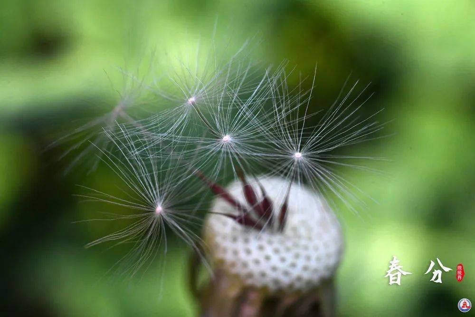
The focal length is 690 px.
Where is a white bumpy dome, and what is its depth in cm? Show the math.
Position in the image: (275, 246)
Endpoints: (205, 233), (342, 245)
Span in the image = √((342 − 205)² + (245 − 233)²) = 138 px
True span ≈ 1.0 cm
Distance from the camera = focal length × true span / span in the image = 690 × 1.0 / 138 = 5.0 cm
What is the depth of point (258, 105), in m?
0.055
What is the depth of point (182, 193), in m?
0.054
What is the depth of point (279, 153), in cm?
5.3
